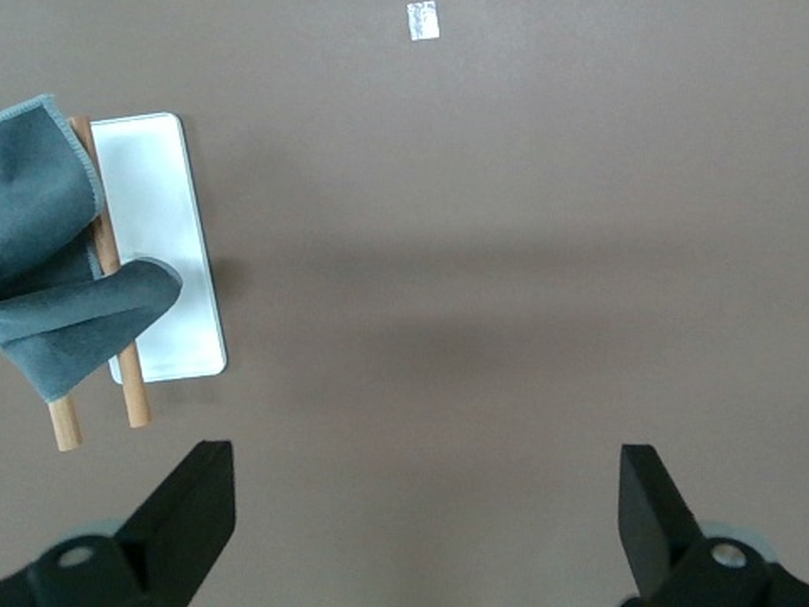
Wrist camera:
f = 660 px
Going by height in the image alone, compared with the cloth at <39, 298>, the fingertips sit lower.
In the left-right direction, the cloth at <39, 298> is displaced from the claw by 27 centimetres left.
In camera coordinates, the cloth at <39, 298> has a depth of 42 centimetres.
